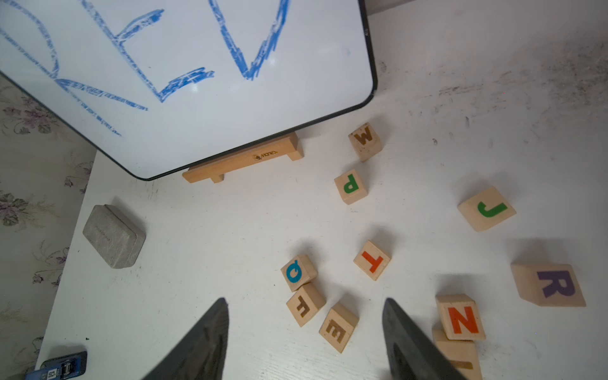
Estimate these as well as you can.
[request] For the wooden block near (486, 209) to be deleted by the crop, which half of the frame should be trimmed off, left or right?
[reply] Right
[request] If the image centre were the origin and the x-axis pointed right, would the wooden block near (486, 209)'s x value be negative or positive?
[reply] Positive
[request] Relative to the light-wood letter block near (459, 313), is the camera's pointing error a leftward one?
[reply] Yes
